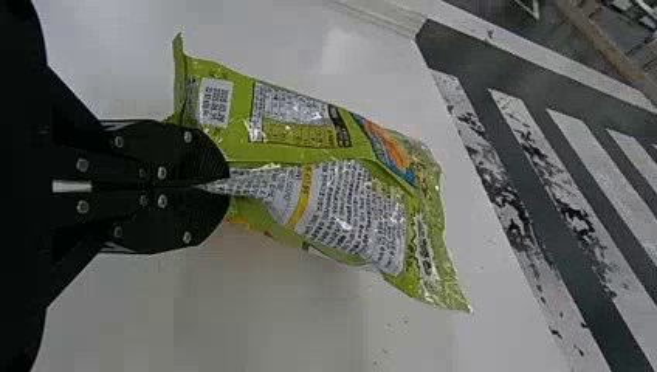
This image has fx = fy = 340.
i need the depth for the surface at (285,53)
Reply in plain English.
Approximately 0.45 meters.
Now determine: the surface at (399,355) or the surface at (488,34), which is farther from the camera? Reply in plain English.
The surface at (488,34).
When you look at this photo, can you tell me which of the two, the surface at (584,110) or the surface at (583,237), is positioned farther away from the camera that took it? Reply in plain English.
The surface at (584,110) is farther.
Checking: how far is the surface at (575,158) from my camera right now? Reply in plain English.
Estimated at 2.55 meters.
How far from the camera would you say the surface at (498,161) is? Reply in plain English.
I'd estimate 2.03 meters.
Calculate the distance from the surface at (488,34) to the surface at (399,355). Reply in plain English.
It's about 3.87 meters.
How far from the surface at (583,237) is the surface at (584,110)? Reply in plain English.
I'd say 2.02 meters.
